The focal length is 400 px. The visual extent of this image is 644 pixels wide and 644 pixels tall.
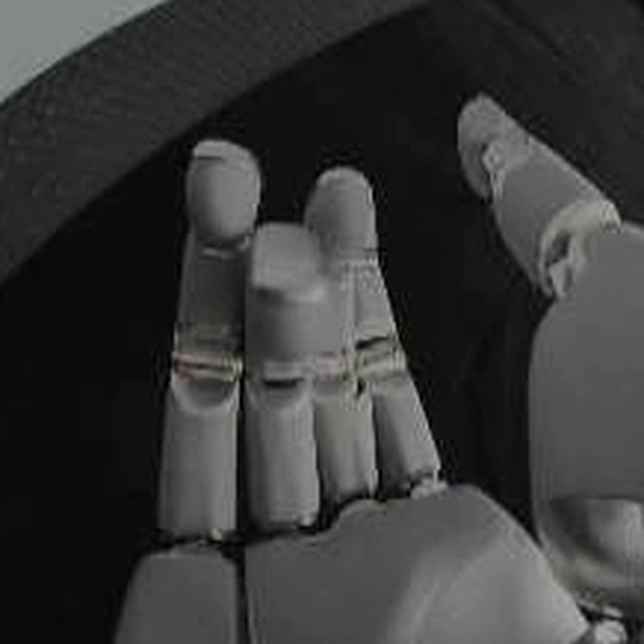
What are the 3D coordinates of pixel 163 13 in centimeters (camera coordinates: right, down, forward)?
(-10.0, -13.5, 19.9)

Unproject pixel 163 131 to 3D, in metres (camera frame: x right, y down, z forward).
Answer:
(-0.124, -0.109, 0.284)

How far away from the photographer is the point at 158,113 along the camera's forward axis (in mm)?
265

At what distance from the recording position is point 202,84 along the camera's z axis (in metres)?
0.28

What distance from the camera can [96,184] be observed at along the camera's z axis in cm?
26.1

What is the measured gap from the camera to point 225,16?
9.42 inches

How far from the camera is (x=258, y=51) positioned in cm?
30.0

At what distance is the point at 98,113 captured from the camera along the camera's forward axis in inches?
8.57

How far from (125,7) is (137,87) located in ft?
0.18

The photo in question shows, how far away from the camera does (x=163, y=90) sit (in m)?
0.25

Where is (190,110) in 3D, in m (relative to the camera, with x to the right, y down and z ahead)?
(-0.108, -0.125, 0.292)

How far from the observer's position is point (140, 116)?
0.25 meters

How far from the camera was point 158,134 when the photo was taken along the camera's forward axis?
28.2 centimetres
